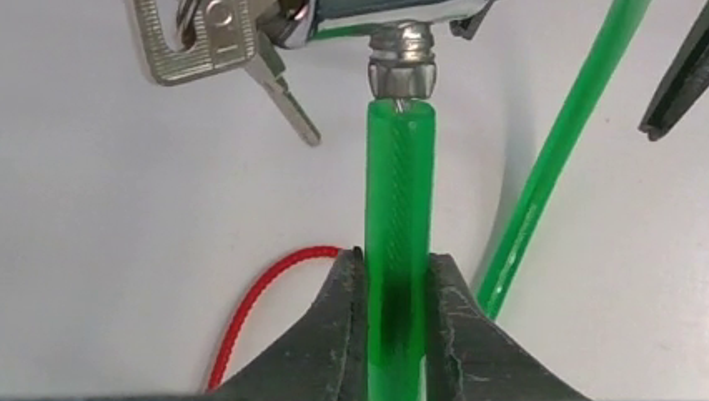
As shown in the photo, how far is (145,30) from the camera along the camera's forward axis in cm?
9.0

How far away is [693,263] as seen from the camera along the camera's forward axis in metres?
0.317

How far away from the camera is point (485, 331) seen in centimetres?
9.9

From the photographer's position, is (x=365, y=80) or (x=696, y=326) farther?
(x=365, y=80)

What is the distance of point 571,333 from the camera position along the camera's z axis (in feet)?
1.031

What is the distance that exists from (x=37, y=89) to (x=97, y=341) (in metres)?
0.140

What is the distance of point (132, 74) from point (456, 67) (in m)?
0.168

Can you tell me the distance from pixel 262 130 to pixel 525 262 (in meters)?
0.144

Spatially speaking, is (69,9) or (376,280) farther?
(69,9)

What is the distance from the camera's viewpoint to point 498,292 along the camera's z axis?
32.0cm

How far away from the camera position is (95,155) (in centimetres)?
36.8

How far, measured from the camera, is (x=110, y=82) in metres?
0.380

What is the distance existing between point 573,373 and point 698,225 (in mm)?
92

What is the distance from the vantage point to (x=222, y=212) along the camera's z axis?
0.351 m

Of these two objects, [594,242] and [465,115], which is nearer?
[594,242]

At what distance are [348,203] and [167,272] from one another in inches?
3.59

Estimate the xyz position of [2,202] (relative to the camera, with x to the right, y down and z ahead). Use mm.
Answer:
(-173, 1, 366)

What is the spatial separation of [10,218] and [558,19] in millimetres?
292

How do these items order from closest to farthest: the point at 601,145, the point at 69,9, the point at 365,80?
the point at 601,145 < the point at 365,80 < the point at 69,9

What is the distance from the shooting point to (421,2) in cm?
11.2

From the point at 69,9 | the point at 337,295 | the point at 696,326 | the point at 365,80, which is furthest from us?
the point at 69,9

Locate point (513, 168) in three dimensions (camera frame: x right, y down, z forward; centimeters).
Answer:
(7.7, -1.5, 34.0)

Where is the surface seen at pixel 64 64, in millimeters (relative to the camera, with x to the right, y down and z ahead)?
(-152, -72, 386)
